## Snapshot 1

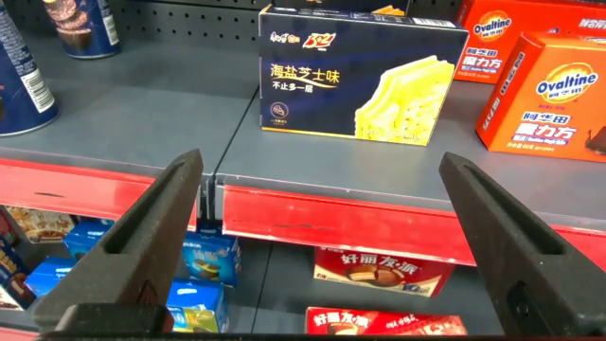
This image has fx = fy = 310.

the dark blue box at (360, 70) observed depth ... 28.2 cm
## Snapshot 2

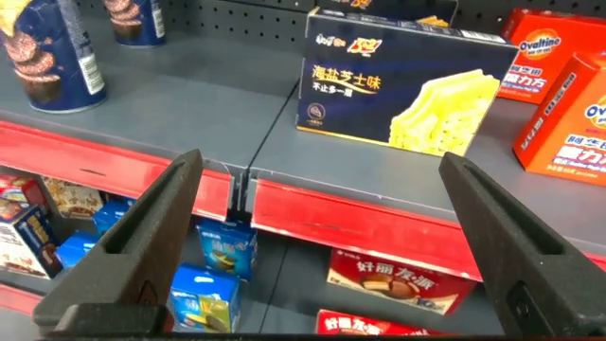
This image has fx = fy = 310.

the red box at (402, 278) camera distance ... 61.4 cm
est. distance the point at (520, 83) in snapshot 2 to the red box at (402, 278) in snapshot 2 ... 39.8 cm
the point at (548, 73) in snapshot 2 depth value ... 40.6 cm
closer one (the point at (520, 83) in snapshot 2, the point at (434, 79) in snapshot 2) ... the point at (434, 79) in snapshot 2
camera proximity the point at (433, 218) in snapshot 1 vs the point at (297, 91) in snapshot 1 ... the point at (433, 218) in snapshot 1
